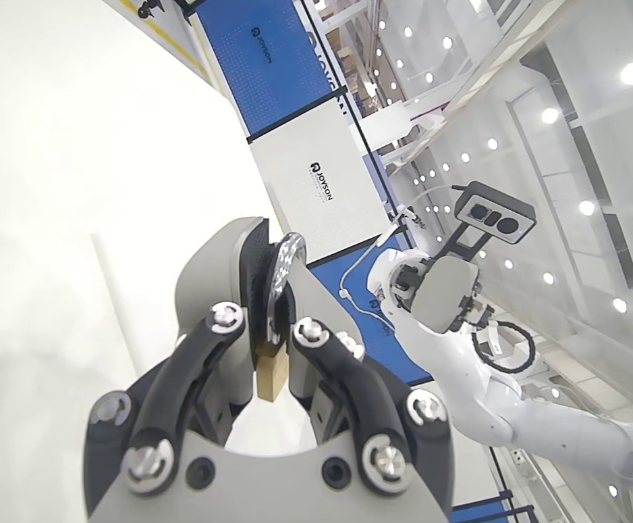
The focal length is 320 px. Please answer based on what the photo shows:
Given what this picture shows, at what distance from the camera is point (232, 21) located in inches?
121.42

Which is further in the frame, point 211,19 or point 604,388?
point 604,388

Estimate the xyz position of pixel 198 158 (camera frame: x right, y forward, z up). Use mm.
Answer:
(-161, 422, 141)

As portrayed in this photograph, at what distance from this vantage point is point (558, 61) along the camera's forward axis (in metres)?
3.907

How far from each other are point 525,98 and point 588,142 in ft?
3.521

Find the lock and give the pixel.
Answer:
(268, 376)

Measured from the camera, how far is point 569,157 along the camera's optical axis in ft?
14.467

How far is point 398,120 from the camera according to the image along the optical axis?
206.22 inches

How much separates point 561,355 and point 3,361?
284.01 inches

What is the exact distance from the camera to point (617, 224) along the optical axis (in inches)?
165.46

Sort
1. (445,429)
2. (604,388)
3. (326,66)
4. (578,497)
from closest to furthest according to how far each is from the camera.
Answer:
(445,429), (326,66), (578,497), (604,388)

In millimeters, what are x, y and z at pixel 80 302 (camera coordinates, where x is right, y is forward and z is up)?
(-142, 178, -25)

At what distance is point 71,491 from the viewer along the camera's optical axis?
0.460ft

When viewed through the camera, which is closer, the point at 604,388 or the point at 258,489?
the point at 258,489

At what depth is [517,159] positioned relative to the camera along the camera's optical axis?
5.206 m

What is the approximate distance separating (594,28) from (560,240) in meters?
2.908

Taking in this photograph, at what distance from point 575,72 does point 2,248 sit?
525.9cm

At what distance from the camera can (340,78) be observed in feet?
10.223
